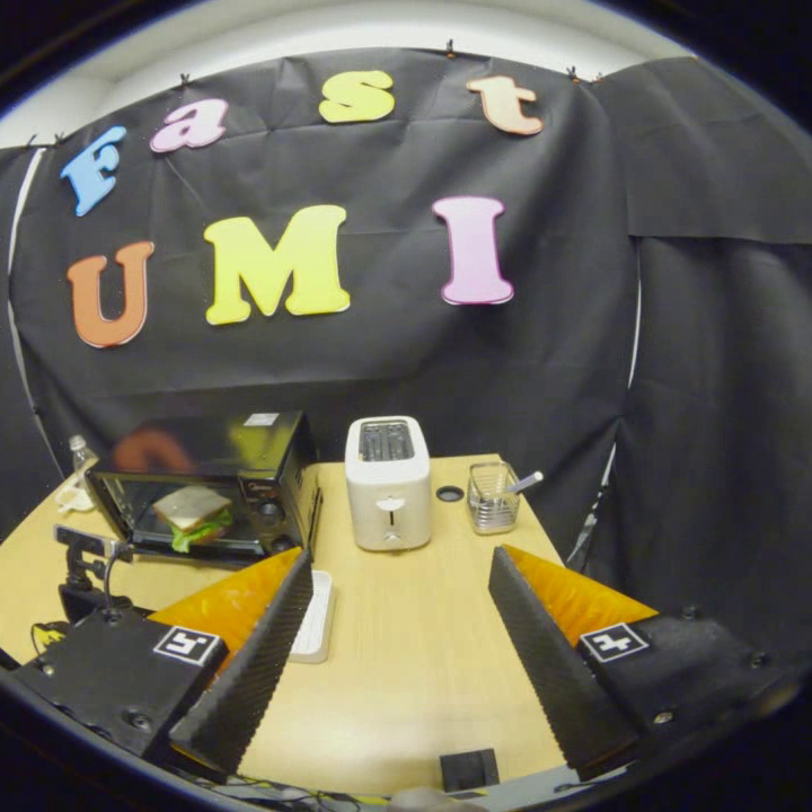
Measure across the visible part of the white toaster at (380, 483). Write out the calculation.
Actual size ≈ 11.6 cm
Edges: (347, 483), (430, 483)
Size in the image = 430 - 347 = 83 px
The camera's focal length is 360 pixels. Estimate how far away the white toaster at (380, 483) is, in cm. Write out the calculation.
Distance = focal length × actual size / size in the image = 360 × 11.6 / 83 = 50.3 cm
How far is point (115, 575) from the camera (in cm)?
42.7
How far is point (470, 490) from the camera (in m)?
0.587
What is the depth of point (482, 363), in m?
0.828
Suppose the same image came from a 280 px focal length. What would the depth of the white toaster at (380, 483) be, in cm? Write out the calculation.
Distance = focal length × actual size / size in the image = 280 × 11.6 / 83 = 39.1 cm
